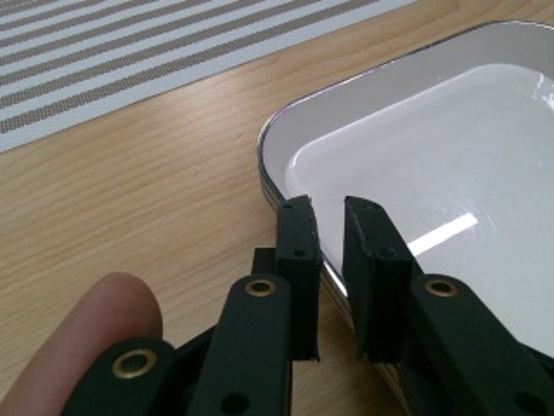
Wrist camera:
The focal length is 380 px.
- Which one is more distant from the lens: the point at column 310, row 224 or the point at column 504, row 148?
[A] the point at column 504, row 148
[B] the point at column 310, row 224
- [A] the point at column 504, row 148
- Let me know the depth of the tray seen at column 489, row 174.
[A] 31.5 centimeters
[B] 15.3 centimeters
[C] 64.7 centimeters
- [B] 15.3 centimeters
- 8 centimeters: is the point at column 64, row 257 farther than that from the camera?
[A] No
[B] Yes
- [B] Yes
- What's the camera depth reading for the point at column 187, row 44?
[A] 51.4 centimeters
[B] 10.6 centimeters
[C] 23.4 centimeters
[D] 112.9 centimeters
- [C] 23.4 centimeters
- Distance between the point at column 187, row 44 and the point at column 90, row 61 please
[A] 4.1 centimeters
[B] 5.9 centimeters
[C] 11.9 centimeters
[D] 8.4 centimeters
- [B] 5.9 centimeters
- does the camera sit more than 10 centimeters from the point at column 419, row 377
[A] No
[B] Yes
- [A] No
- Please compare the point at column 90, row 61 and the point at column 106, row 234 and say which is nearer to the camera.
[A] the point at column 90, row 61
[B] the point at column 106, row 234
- [B] the point at column 106, row 234
